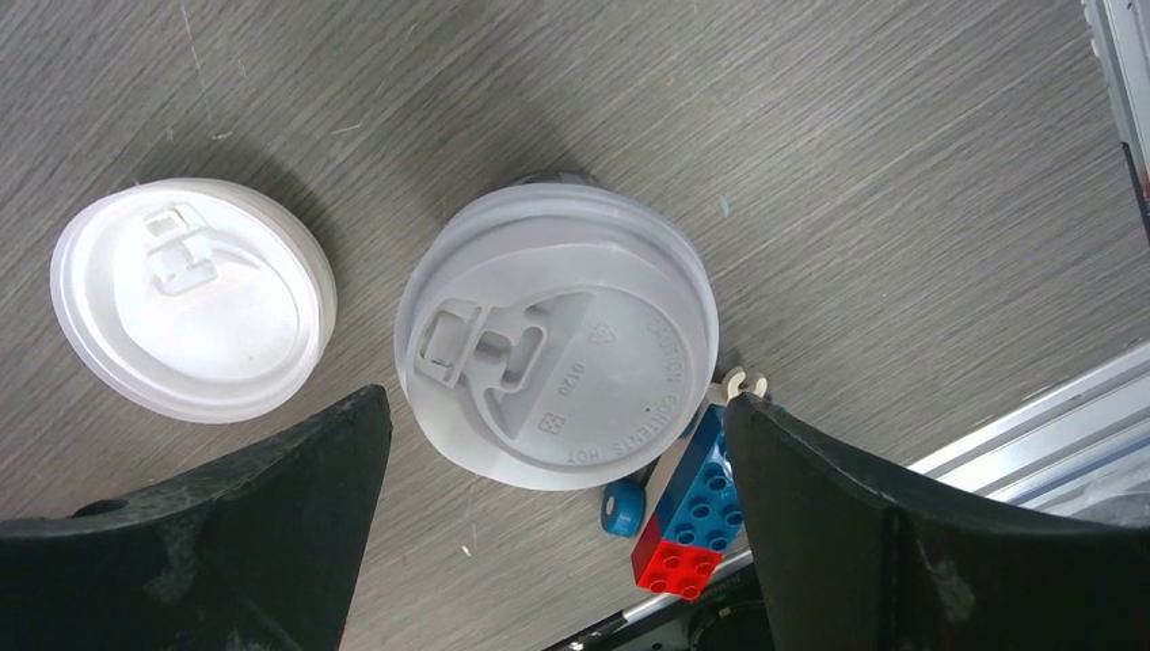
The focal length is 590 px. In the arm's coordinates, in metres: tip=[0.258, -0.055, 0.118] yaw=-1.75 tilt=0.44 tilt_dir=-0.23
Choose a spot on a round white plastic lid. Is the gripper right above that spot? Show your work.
Round white plastic lid: at (193, 284)
Where the gripper would land: (555, 390)
Offset right in the image ≈ -0.135 m
Offset up in the image ≈ 0.004 m
Image right, in the arm's axes = (cos(yaw), sin(yaw)) = (cos(-1.75), sin(-1.75)) = (-0.178, -0.984)
Image up, in the arm's axes = (-sin(yaw), cos(yaw)) = (0.984, -0.178)
Move = offset right · image right + offset up · image up = -0.135 · (-0.178, -0.984) + 0.004 · (0.984, -0.178) = (0.028, 0.132) m
Goal = tip + move = (0.258, -0.055) + (0.028, 0.132) = (0.286, 0.077) m
Distance to move = √(0.028² + 0.132²) = 0.135 m
Lined up (within 0.02 m)? 0.135 ≥ 0.02, so no
